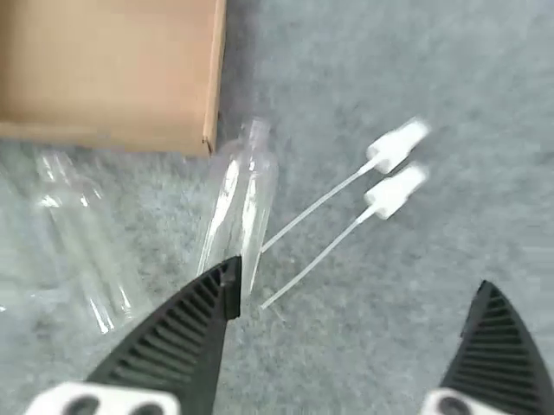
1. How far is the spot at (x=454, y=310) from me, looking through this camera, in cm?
29.6 centimetres.
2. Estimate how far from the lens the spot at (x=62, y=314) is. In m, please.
0.261 metres.
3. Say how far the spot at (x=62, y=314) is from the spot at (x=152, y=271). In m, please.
0.064 metres.
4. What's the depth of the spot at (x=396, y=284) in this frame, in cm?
29.0 centimetres.
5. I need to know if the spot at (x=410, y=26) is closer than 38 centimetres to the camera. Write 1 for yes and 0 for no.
1
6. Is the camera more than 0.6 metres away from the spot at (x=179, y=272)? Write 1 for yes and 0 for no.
0
